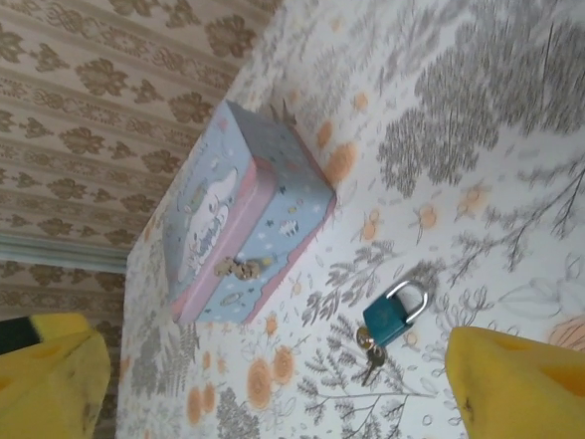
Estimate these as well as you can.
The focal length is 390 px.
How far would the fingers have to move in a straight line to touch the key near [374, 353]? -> 0.17 meters.
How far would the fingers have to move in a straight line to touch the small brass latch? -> 0.23 meters.
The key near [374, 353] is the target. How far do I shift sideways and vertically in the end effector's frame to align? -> Right by 0.06 meters, then down by 0.12 meters.
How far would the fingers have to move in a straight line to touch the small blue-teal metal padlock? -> 0.16 meters.
